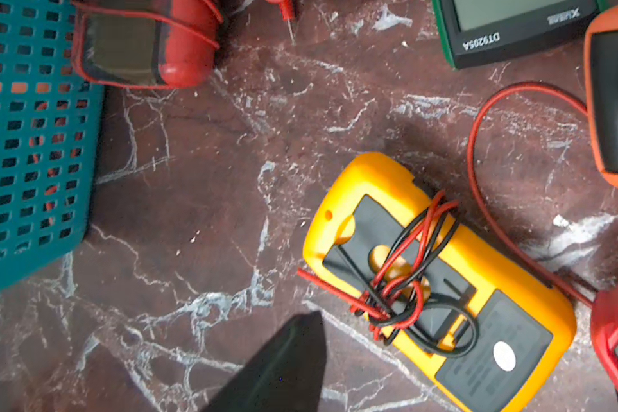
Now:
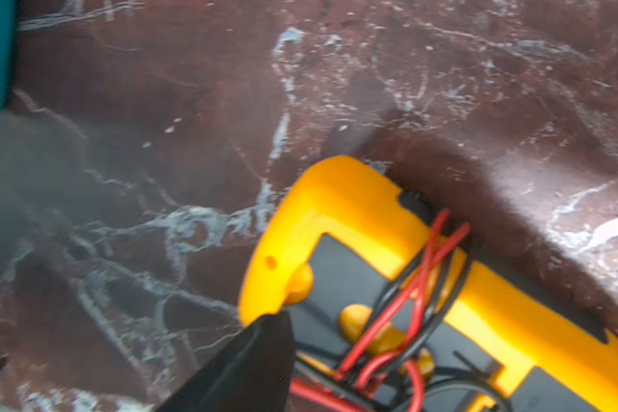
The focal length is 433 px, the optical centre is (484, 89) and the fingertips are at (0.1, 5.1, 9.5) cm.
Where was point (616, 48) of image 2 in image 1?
[460, 151]
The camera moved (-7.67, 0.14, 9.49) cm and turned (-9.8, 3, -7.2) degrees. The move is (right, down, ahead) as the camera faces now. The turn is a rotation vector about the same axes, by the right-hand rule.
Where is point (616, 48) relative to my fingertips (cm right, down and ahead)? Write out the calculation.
Same point in image 1: (460, 151)
Lens distortion: small
With the camera's turn undone = (460, 151) rotated by (9.8, -3, 7.2) degrees = (435, 72)
Parallax in x = 435 - 616 = -181 px
Pixels from centre = 435 - 484 = -49 px
Depth = (focal length * move right - pixels from centre * move ahead) / parallax = (433 * (-7.67) - (-49) * 9.49) / (-181) = (-3321.11 - (-465.01)) / (-181) = -2856.1 / (-181) = 15.8 cm
Right of the camera = (x - centre x) * depth / focal length = (616 - 484) * 15.8 / 433 = 4.8 cm
Down from the camera = (y - centre y) * depth / focal length = (48 - 89) * 15.8 / 433 = -1.5 cm
From the fingertips = (right, down, depth) - fingertips = (4.8, -1.5, 15.8) - (0.1, 5.1, 9.5) = (4.7, -6.6, 6.3) cm
Between the fingers? no
